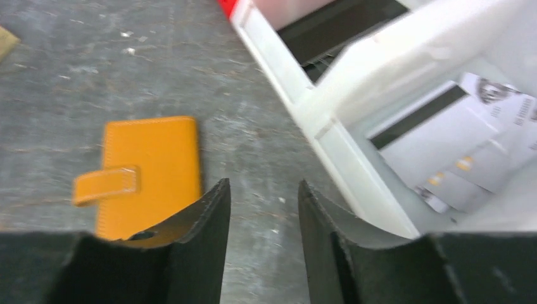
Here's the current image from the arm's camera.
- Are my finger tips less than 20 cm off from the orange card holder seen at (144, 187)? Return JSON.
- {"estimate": true}
